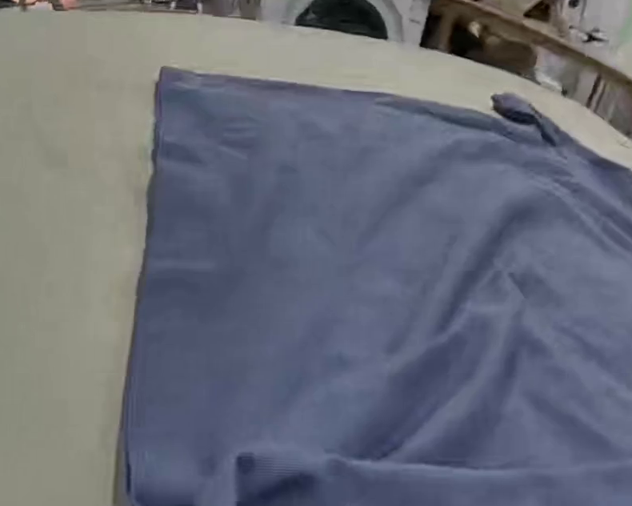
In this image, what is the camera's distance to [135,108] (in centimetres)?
35.4

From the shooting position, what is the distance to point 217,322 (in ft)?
0.630

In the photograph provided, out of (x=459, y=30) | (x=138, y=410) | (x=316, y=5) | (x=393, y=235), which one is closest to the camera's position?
(x=138, y=410)

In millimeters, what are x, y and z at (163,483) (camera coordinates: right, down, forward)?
(-47, 75, 129)

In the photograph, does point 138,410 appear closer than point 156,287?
Yes

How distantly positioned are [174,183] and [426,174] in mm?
191

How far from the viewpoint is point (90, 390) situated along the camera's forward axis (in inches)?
5.83

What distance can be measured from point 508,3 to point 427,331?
235.6cm

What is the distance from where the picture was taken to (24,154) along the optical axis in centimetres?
26.2

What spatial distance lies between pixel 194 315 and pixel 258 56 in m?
0.513

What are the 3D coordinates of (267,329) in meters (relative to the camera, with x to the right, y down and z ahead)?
(-0.021, 0.033, 0.195)

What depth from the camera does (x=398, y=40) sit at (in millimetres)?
1597

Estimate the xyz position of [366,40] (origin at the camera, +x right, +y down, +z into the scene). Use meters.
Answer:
(0.139, -0.497, 1.020)

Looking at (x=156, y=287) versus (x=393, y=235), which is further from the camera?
(x=393, y=235)

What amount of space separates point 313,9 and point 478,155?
4.261ft

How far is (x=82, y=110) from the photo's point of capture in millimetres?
336

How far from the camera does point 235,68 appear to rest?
518 millimetres

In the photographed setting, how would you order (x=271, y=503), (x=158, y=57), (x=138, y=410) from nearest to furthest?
(x=271, y=503)
(x=138, y=410)
(x=158, y=57)

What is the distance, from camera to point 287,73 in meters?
0.543

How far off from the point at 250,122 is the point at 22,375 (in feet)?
0.863

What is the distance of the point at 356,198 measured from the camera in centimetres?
29.7

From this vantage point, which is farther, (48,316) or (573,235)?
(573,235)

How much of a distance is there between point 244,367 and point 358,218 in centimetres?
13.3
